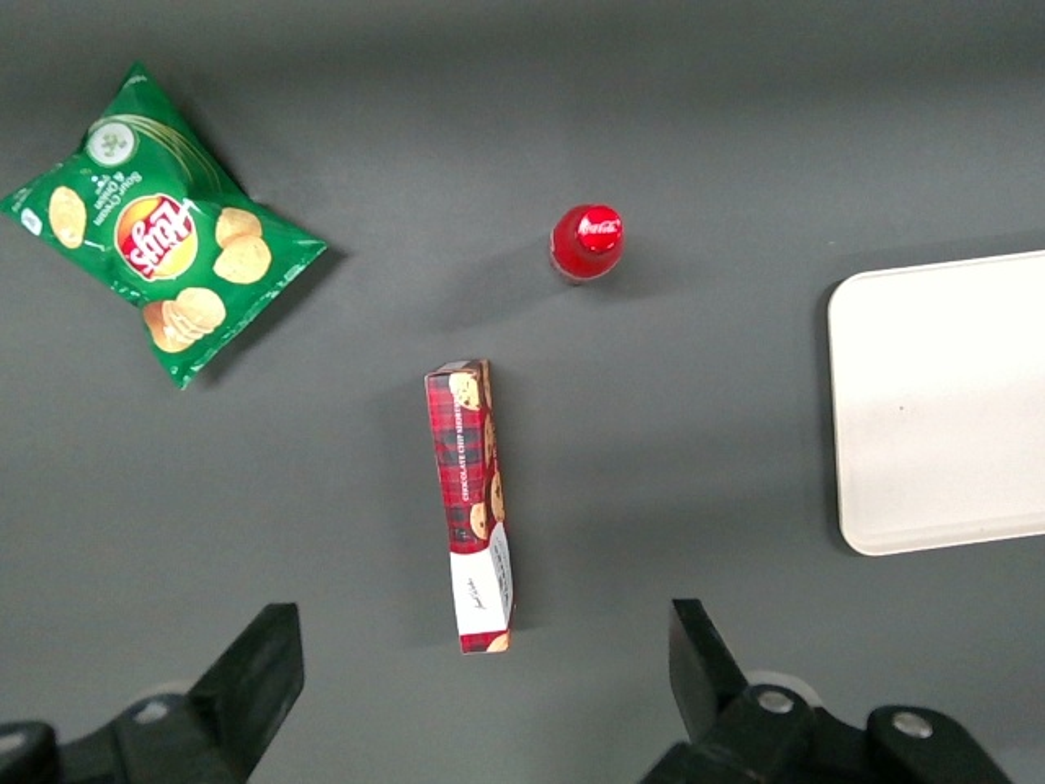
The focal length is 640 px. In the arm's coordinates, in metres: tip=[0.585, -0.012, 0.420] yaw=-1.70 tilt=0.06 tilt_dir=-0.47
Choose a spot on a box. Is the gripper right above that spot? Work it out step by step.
Box: pixel (459, 387)
Spot straight below the gripper: (503, 405)
Gap right in the image ≈ -0.030 m
Gap up in the image ≈ 0.027 m
Image right, in the arm's axes = (cos(yaw), sin(yaw)) = (cos(-1.70), sin(-1.70)) = (-0.129, -0.992)
Image up, in the arm's axes = (-sin(yaw), cos(yaw)) = (0.992, -0.129)
Move = gap right × image right + gap up × image up = -0.030 × (-0.129, -0.992) + 0.027 × (0.992, -0.129) = (0.031, 0.026) m
Target = tip + move = (0.585, -0.012) + (0.031, 0.026) = (0.616, 0.014) m
Length of the move = √(0.031² + 0.026²) = 0.040 m
Lined up (within 0.02 m)? 0.040 ≥ 0.02, so no
